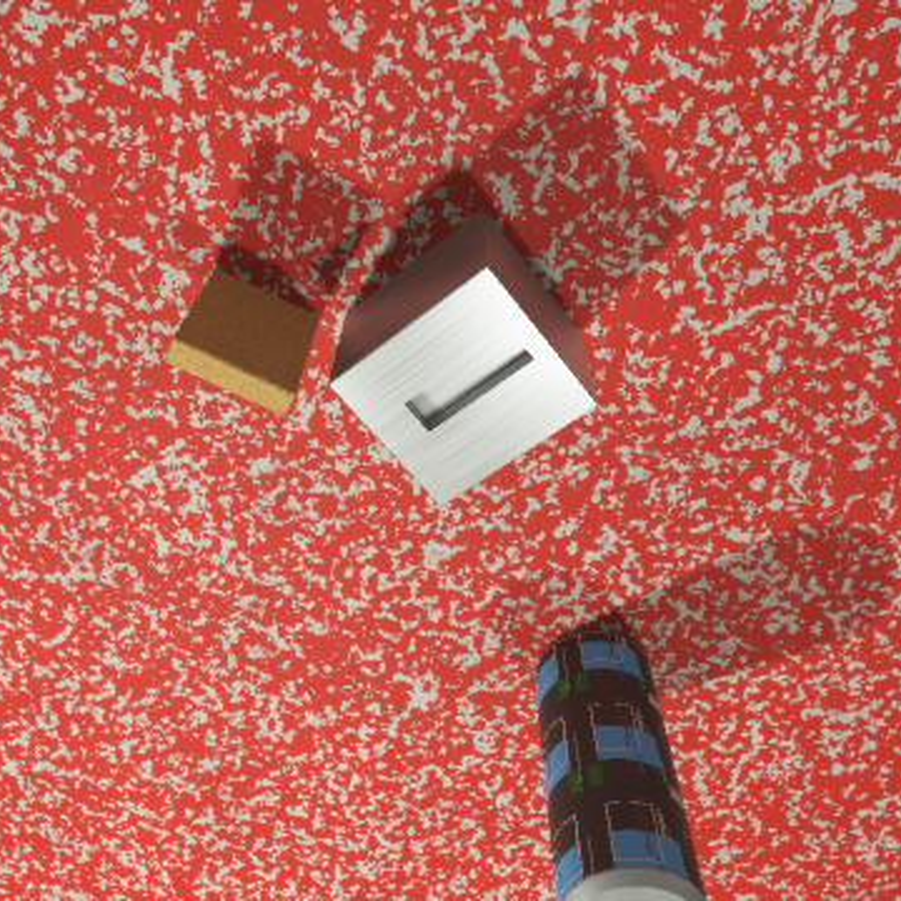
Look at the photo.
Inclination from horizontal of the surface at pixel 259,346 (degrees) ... 90 deg
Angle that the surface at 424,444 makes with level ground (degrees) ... 1 deg
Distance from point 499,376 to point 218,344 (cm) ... 9 cm
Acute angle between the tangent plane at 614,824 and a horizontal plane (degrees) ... 90 deg
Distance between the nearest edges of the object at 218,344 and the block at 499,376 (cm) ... 1 cm
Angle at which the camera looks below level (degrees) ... 61 deg
